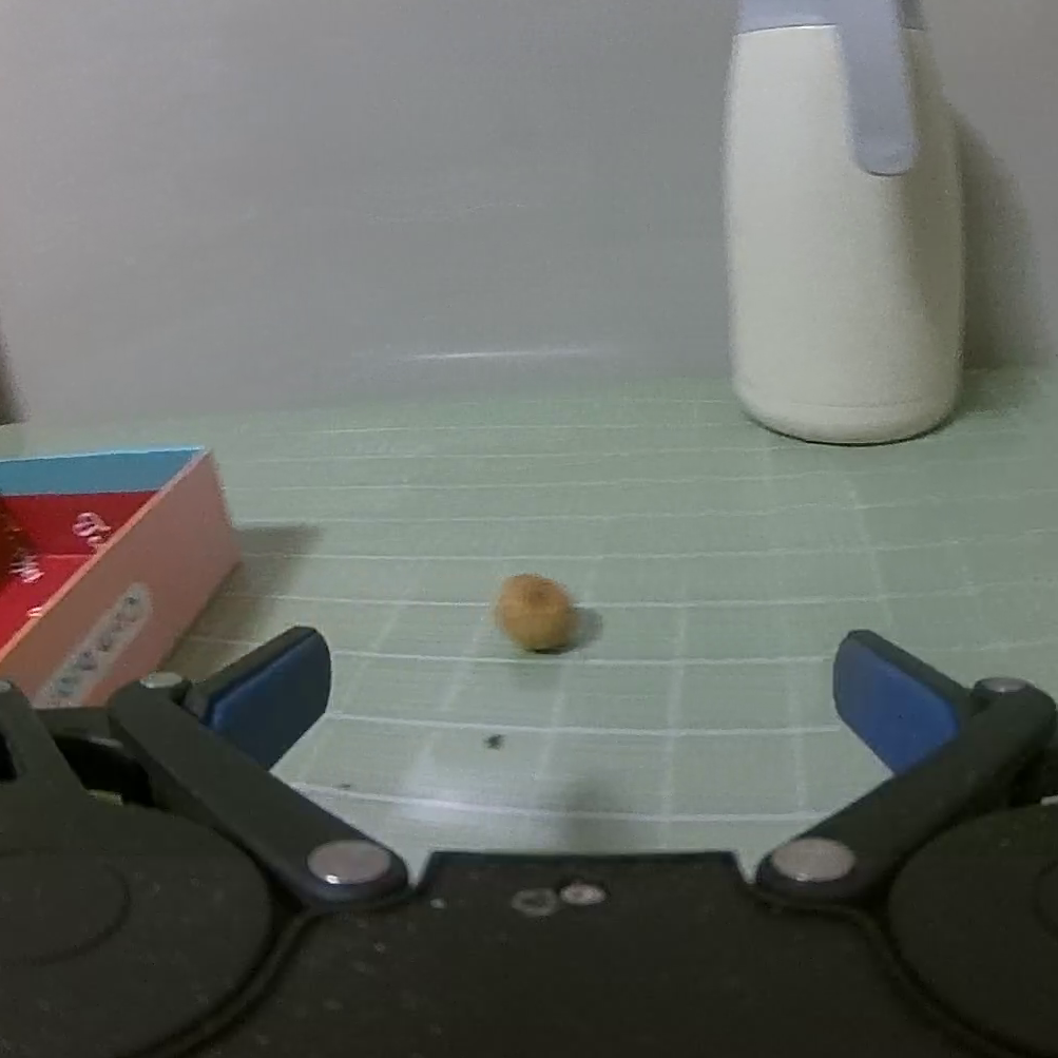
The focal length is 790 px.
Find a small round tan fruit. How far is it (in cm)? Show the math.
Position in the image: (536, 612)
Edges: (497, 600), (575, 626)
Span in pixels = sqrt((575 - 497)**2 + (626 - 600)**2) = 82 px
Physical span ~ 2.8 cm
Distance from the camera = focal length * physical span / span in pixels = 790 * 2.8 / 82 = 27.0 cm
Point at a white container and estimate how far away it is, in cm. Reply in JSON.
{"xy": [869, 246], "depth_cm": 34.2}
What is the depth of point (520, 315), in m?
0.534
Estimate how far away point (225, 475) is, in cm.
44.4
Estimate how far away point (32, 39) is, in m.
0.511
